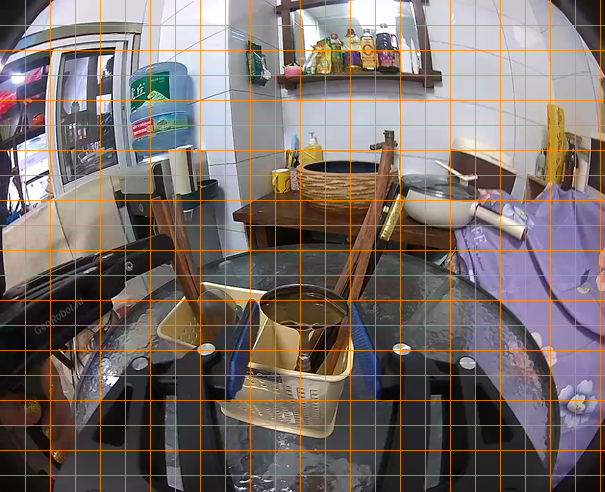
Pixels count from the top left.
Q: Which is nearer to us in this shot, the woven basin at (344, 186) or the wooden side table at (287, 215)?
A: The woven basin.
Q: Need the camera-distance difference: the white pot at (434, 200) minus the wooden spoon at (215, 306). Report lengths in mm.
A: 393 millimeters.
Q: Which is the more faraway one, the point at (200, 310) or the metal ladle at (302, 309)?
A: The point at (200, 310).
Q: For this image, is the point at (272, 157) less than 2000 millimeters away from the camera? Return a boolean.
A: True
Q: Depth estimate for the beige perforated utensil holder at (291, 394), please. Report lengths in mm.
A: 137 millimeters.
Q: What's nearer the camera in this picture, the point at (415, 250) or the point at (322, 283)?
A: The point at (322, 283).
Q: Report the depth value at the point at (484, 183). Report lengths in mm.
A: 634 millimeters.
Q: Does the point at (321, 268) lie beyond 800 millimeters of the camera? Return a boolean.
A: False
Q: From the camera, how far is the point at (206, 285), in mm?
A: 199 millimeters.
